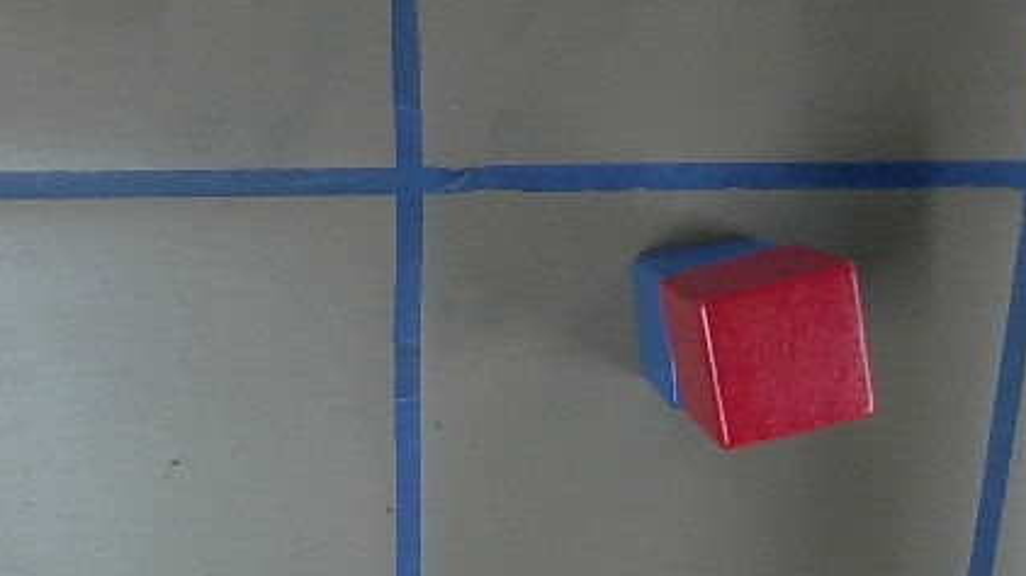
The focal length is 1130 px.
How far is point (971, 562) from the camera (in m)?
0.47
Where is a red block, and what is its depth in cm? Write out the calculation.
Position in the image: (767, 336)
Edges: (677, 363), (861, 326)
Apparent size = sqrt((861 - 677)^2 + (363 - 326)^2) = 188 px
Physical size ≈ 5.7 cm
Depth = focal length * physical size / apparent size = 1130 * 5.7 / 188 = 34.3 cm
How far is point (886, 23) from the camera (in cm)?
40.8
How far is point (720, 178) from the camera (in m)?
0.42
